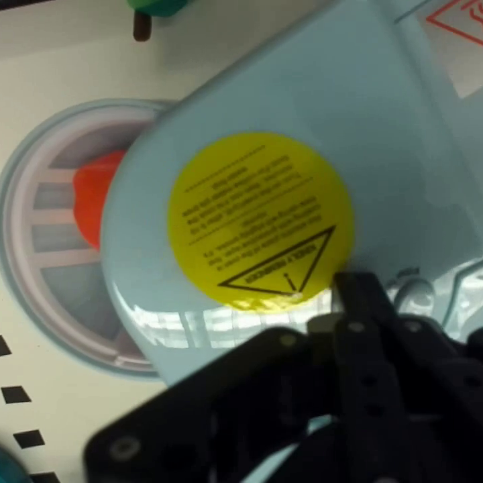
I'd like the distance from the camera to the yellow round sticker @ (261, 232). 17 cm
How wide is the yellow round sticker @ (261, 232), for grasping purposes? 6 cm
